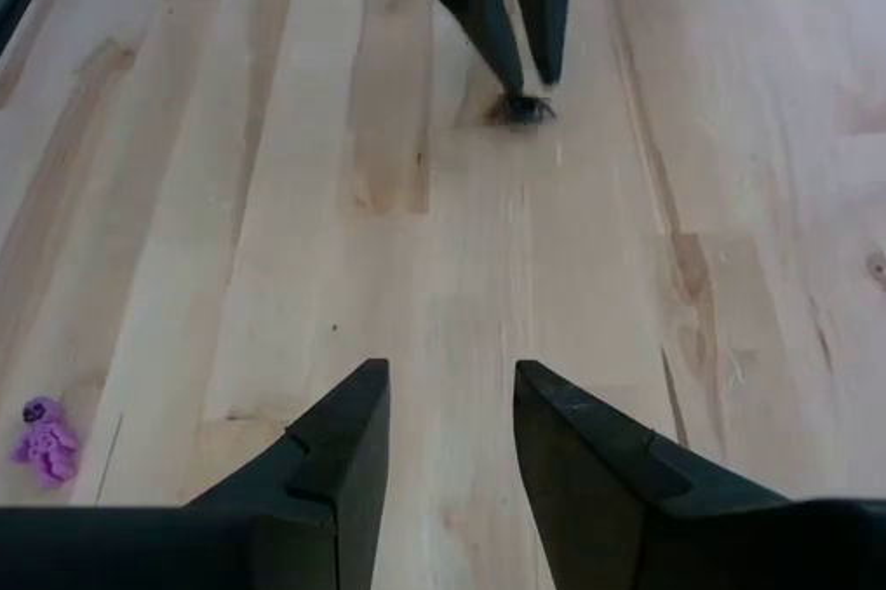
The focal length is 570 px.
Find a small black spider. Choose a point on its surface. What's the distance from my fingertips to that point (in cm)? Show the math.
Where the fingertips would meet: pixel (462, 396), depth ≈ 10.9 cm
Small black spider: pixel (519, 108), depth ≈ 27.3 cm
Ahead = object depth − fingertip depth = 27.3 − 10.9 = 16.4 cm
Right of the fingertips ≈ 4.3 cm
Down from the fingertips ≈ -11.0 cm
Distance = √(ahead² + right² + down²) = √(16.4² + 4.3² + (-11.0)²) = 20.2 cm
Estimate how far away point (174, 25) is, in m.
0.344
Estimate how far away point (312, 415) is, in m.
0.080
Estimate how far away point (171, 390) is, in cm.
22.7
